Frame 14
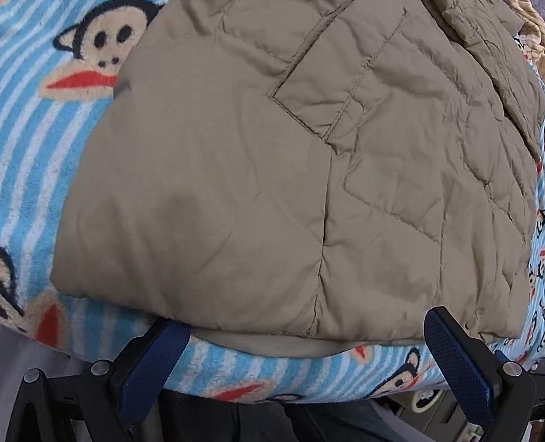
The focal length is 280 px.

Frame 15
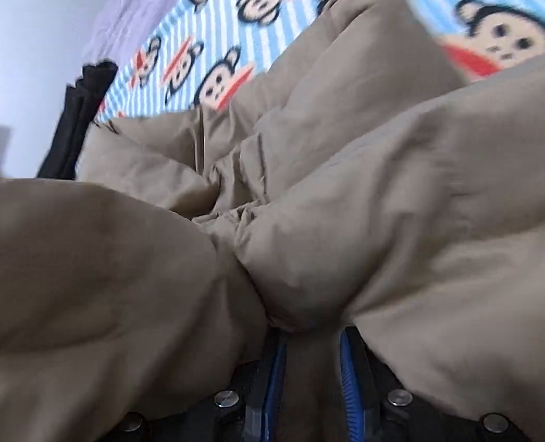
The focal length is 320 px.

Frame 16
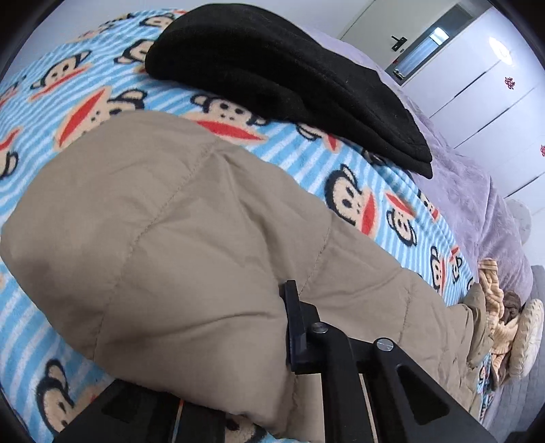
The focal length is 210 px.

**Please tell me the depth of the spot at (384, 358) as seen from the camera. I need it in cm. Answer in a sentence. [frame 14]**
The distance between the lens and the spot at (384, 358) is 17.2 cm.

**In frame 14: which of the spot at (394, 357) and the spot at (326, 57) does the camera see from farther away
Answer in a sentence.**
Comparing how far the spot at (394, 357) and the spot at (326, 57) are from the camera, the farther is the spot at (394, 357).

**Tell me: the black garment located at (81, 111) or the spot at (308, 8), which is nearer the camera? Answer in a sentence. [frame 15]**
Comparing the black garment located at (81, 111) with the spot at (308, 8), the nearer to the camera is the spot at (308, 8).

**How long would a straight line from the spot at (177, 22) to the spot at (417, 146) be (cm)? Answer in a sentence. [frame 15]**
The spot at (417, 146) lies at a distance from the spot at (177, 22) of about 41.0 cm.

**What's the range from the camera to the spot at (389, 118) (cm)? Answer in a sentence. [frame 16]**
Measured from the camera, the spot at (389, 118) is 21.1 cm away.

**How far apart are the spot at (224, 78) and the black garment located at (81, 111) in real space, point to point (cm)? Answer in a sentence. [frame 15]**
From the spot at (224, 78) to the black garment located at (81, 111) it is 41.2 cm.

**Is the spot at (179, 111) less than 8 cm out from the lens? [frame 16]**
nope

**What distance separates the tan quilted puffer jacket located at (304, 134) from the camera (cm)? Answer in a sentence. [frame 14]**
The distance between the lens and the tan quilted puffer jacket located at (304, 134) is 13.3 cm.

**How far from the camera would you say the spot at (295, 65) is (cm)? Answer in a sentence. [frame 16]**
The camera is separated from the spot at (295, 65) by 12.4 cm.

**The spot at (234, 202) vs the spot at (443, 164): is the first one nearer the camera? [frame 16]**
yep

